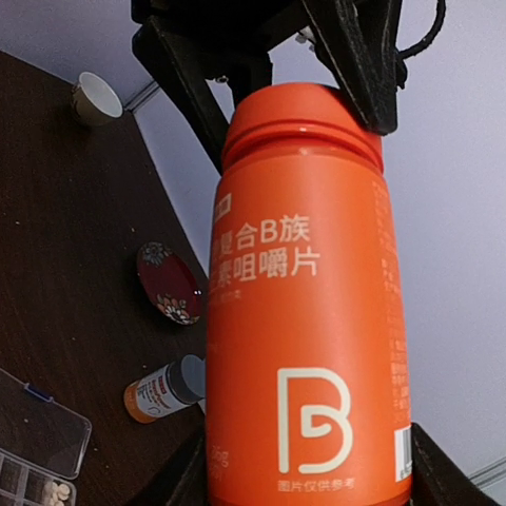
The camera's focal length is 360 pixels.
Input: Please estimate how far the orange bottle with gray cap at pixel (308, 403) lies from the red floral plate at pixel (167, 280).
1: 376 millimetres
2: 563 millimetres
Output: 2
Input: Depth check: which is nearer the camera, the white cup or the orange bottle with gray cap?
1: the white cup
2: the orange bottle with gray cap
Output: 2
